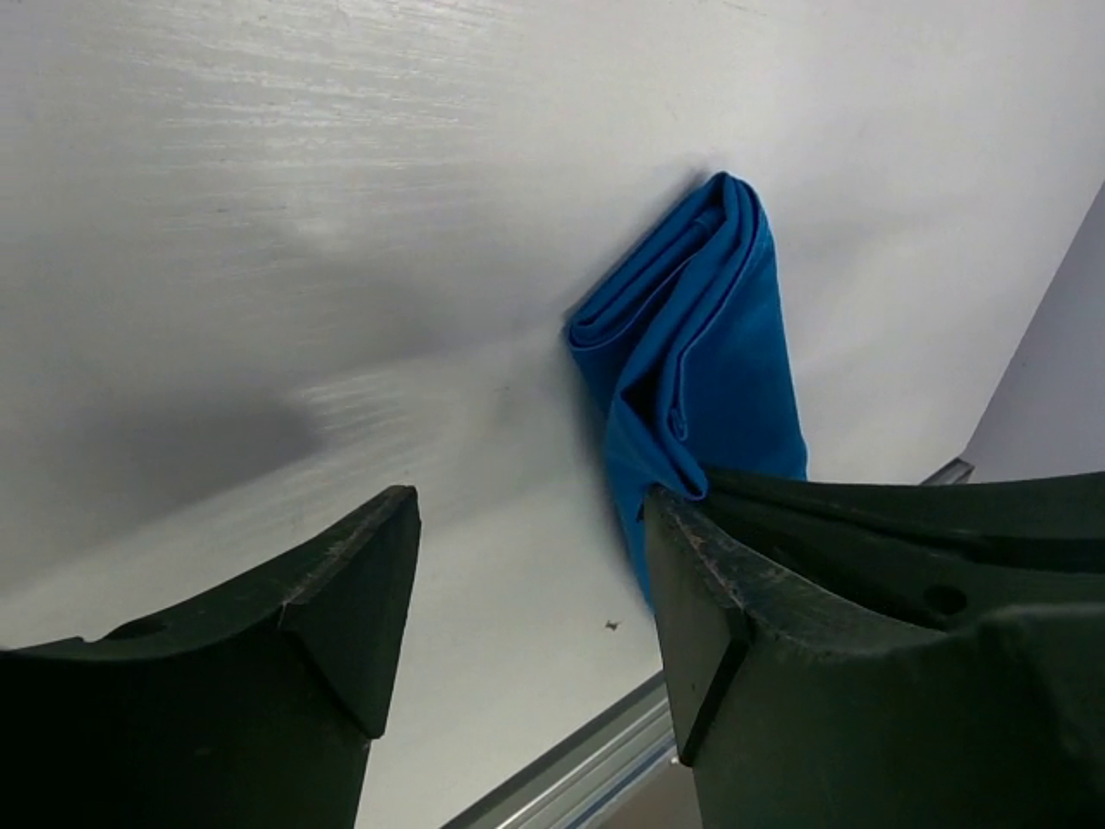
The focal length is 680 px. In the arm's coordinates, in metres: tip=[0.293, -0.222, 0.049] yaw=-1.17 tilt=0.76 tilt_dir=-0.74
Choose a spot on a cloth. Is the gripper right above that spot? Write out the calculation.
Cloth: pixel (677, 344)
Where the gripper would land: (430, 419)
Error right in the picture ≈ 0.062 m
Error up in the picture ≈ 0.011 m
Picture right, in the arm's axes = (cos(yaw), sin(yaw)) = (cos(-1.17), sin(-1.17)) = (0.390, -0.921)
Picture up, in the arm's axes = (-sin(yaw), cos(yaw)) = (0.921, 0.390)
Move = error right * picture right + error up * picture up = 0.062 * (0.390, -0.921) + 0.011 * (0.921, 0.390) = (0.034, -0.053) m
New position = tip + move = (0.293, -0.222) + (0.034, -0.053) = (0.327, -0.275) m
Length of the move = sqrt(0.034^2 + (-0.053)^2) = 0.063 m
Lined up (within 0.02 m)? 0.063 >= 0.02, so no
